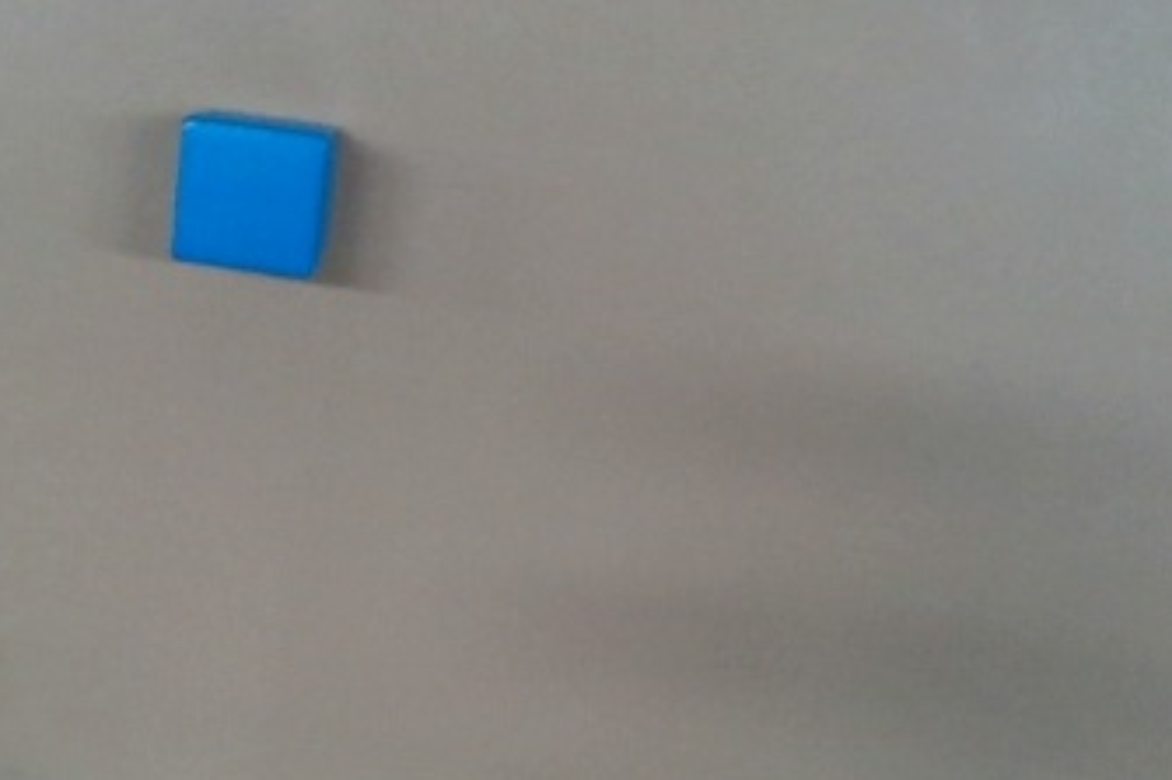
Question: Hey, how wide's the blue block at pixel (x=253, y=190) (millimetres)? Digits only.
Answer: 51

